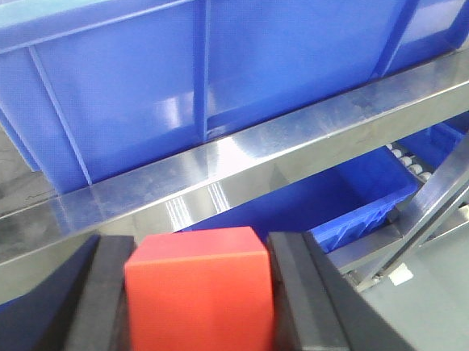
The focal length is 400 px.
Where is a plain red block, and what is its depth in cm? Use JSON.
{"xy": [198, 286], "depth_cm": 9.6}
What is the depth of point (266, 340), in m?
0.097
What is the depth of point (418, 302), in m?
1.099
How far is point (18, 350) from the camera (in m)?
0.064
